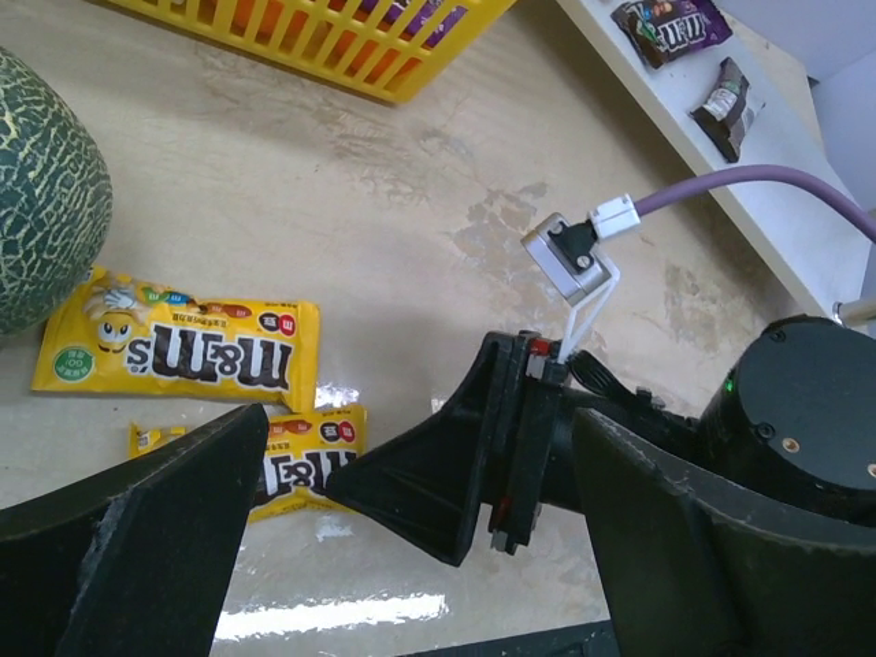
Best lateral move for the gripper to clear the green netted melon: right.
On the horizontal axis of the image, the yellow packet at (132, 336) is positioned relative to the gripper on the left.
